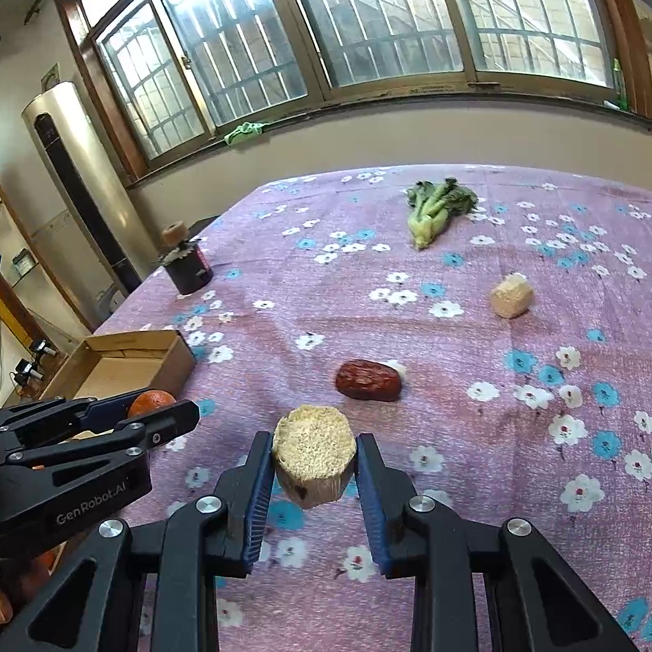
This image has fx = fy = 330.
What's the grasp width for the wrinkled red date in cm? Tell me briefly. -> The wrinkled red date is approximately 2.5 cm in width.
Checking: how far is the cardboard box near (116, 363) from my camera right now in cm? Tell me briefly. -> In this image, the depth of the cardboard box near (116, 363) is roughly 36.4 cm.
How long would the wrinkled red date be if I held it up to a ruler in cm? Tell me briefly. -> The longest visible dimension of the wrinkled red date is 4.3 cm.
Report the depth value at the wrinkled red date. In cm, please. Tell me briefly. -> Relative to the camera, the wrinkled red date sits at a depth of 21.2 cm.
